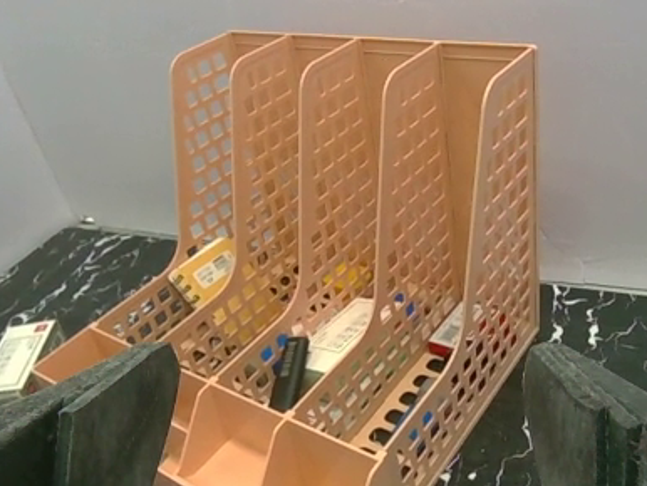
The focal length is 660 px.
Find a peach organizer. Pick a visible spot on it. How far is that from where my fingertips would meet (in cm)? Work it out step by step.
Where the fingertips would meet: at (344, 355), depth ≈ 14.9 cm
Peach organizer: at (332, 468), depth ≈ 46.8 cm
Ahead = object depth − fingertip depth = 46.8 − 14.9 = 31.9 cm
Right of the fingertips ≈ -2.6 cm
Down from the fingertips ≈ 11.6 cm
Straight-line distance = √(ahead² + right² + down²) = √(31.9² + (-2.6)² + 11.6²) = 34.0 cm
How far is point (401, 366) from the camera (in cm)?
59.3
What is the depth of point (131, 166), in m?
0.89
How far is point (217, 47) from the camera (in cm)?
63.7
